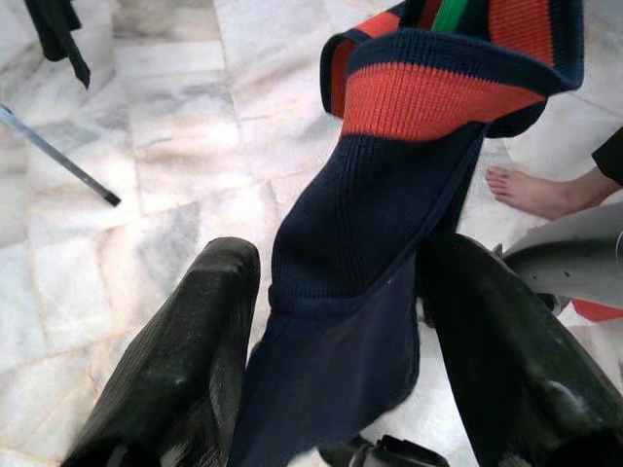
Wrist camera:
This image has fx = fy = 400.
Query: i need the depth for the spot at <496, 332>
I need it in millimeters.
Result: ~64 millimeters
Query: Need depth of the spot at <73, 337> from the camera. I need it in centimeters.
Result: ~81.8 centimeters
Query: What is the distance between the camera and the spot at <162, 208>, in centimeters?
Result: ~92.3 centimeters
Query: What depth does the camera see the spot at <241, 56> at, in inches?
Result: ~42.6 inches
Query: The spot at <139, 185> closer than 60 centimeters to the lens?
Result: no
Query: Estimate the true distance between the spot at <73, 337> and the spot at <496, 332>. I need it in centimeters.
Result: ~95.1 centimeters
